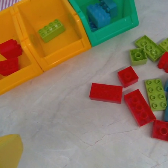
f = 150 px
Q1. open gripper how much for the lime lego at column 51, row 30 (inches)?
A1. Close to 1.5 in.

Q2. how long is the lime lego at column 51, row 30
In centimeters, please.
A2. I make the lime lego at column 51, row 30 about 6.4 cm.

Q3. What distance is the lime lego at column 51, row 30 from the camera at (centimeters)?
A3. 37.7 cm from the camera.

